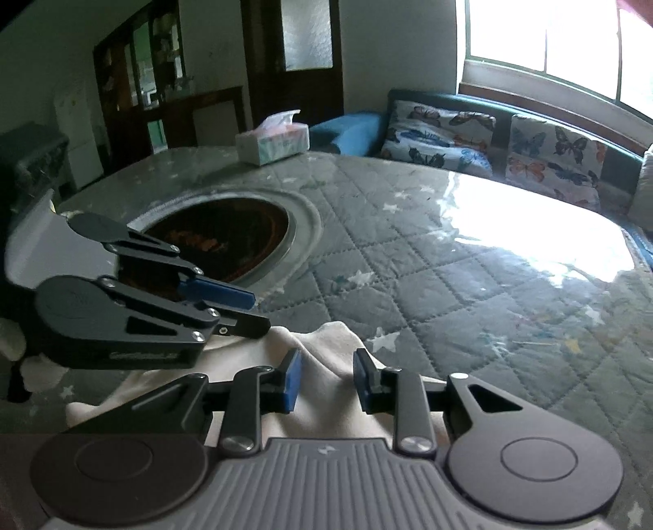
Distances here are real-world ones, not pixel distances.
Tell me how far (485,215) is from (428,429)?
1.195ft

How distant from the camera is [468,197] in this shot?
1.286ft

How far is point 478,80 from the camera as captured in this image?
5.680 feet

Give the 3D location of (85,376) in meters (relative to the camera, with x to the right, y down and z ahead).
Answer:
(-0.202, 0.080, 0.186)

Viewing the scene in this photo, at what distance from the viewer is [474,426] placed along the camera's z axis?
5.7 cm

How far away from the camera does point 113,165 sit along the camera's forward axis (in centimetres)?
335.9

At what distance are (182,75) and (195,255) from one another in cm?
303.8

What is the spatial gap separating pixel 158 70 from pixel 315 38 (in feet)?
6.079

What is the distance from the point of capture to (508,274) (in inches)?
10.16

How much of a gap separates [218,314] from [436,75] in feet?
6.467

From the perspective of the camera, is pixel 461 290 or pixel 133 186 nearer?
pixel 461 290

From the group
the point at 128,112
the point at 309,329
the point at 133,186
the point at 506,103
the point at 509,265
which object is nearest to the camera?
the point at 309,329

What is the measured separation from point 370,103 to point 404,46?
0.474m

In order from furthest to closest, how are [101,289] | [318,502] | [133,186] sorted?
[133,186], [101,289], [318,502]

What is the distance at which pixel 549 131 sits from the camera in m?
1.150

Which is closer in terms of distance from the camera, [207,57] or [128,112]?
[207,57]

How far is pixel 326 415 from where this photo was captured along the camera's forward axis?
137mm

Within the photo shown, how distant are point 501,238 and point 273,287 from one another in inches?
10.21

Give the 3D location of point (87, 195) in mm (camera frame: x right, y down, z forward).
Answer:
(-593, -215, 562)

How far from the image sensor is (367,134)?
145.1 centimetres

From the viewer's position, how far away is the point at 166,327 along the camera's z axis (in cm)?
12.8

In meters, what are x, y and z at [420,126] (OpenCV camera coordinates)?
(0.524, -0.857, 1.462)

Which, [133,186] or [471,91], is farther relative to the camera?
[471,91]
